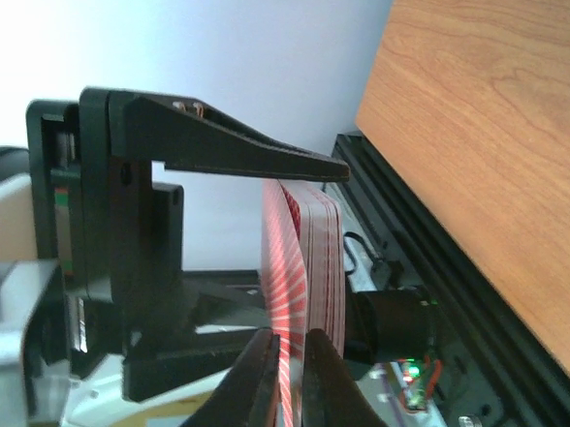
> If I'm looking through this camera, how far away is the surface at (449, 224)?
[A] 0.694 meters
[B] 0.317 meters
B
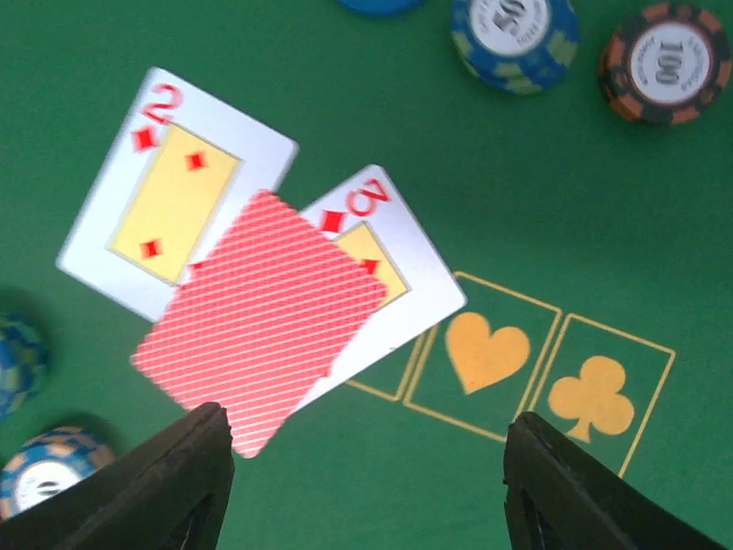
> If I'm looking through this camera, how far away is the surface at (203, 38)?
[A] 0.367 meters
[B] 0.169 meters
B
